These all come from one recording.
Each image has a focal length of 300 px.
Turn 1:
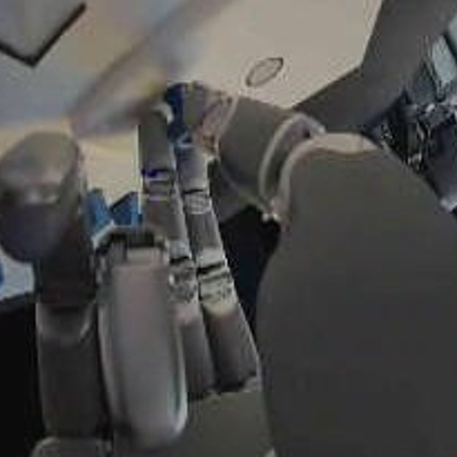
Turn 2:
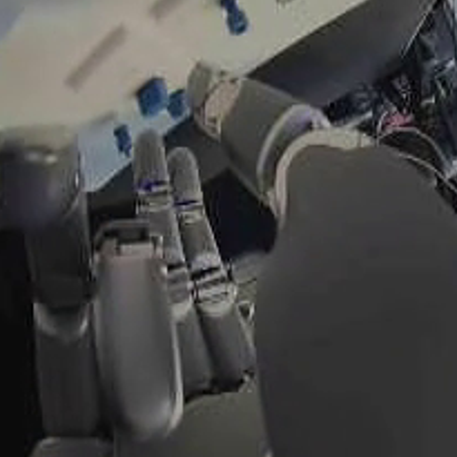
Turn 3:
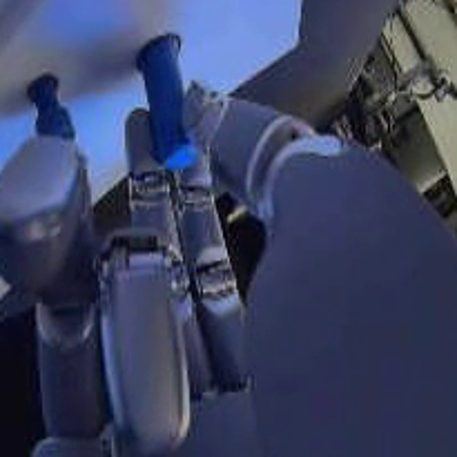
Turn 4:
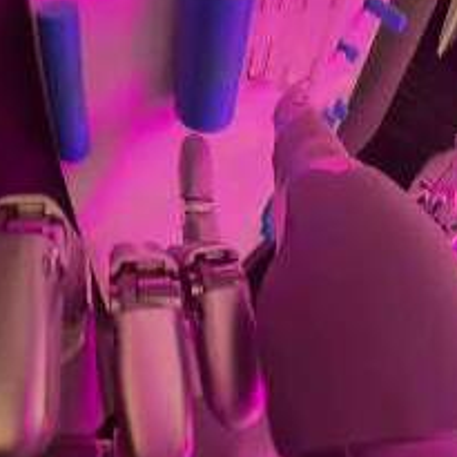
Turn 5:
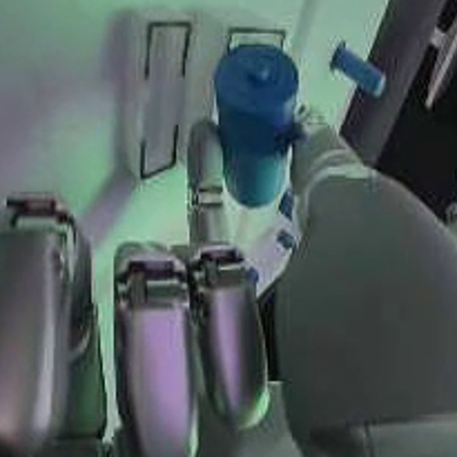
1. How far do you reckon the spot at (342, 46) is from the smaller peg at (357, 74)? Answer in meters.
0.025
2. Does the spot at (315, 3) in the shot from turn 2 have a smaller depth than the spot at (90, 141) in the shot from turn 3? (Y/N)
N.
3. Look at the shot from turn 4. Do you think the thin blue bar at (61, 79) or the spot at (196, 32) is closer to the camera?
thin blue bar at (61, 79)
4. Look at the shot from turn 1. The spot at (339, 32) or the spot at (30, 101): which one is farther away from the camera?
spot at (339, 32)
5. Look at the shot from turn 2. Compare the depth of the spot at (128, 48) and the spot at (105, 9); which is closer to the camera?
spot at (105, 9)
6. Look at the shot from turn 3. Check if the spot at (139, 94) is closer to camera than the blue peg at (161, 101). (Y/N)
N.
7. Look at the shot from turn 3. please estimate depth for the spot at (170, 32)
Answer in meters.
0.118
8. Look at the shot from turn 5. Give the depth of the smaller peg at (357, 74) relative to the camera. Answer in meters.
0.194
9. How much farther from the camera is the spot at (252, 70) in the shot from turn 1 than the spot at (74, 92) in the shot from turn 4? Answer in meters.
0.046
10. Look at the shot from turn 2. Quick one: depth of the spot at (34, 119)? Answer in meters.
0.184
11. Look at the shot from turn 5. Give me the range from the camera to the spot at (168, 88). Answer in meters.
0.112
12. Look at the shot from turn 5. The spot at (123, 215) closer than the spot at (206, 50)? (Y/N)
N.
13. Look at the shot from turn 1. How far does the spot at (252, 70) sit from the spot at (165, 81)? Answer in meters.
0.050
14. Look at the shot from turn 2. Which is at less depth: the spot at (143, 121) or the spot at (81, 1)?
spot at (81, 1)
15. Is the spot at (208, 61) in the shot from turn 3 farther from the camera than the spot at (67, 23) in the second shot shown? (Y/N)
Y.
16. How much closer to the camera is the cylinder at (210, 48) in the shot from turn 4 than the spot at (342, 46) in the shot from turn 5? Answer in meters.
0.084
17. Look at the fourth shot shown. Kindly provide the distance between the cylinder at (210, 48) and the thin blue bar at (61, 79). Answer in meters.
0.060
